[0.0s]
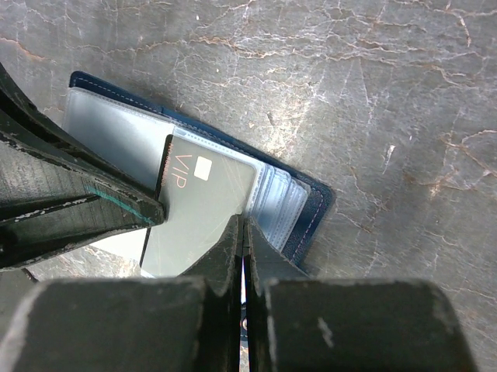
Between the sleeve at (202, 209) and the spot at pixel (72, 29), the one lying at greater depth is the spot at pixel (72, 29).
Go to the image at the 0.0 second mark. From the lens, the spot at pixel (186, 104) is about 168 millimetres away.
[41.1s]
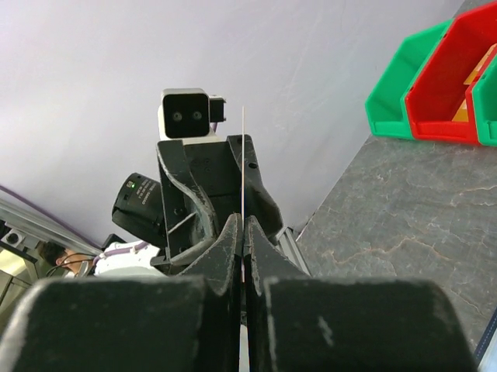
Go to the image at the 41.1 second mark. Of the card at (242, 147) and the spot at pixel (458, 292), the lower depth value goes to the card at (242, 147).
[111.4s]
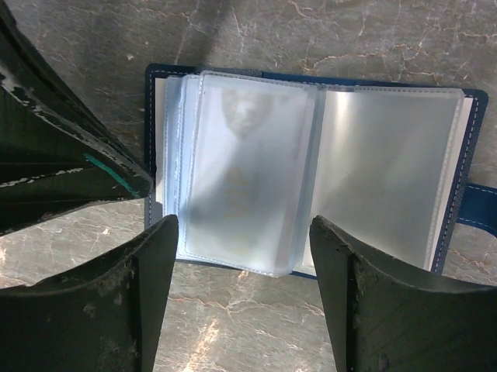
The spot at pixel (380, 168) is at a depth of 148 millimetres.
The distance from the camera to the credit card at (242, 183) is 149 millimetres.
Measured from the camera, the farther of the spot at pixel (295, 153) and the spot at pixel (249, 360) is the spot at pixel (249, 360).
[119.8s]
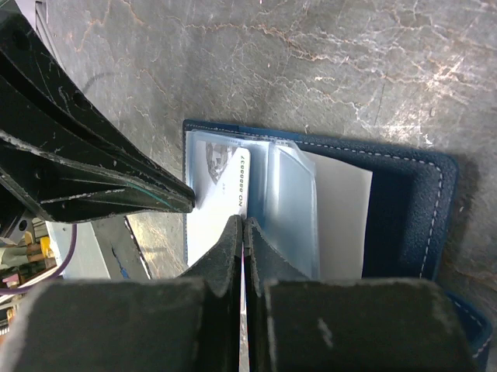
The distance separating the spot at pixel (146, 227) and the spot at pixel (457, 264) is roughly 251 millimetres.
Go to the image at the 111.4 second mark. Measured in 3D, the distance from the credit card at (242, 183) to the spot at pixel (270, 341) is 103 millimetres.
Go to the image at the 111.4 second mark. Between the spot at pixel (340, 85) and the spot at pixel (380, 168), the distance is 45 millimetres.
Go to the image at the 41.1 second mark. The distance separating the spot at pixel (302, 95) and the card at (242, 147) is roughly 482 millimetres.
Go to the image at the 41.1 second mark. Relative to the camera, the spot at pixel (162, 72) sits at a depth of 643 millimetres.
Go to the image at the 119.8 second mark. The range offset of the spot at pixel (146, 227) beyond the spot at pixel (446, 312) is 255 millimetres.
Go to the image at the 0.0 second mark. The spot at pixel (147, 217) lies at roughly 164 millimetres from the camera.
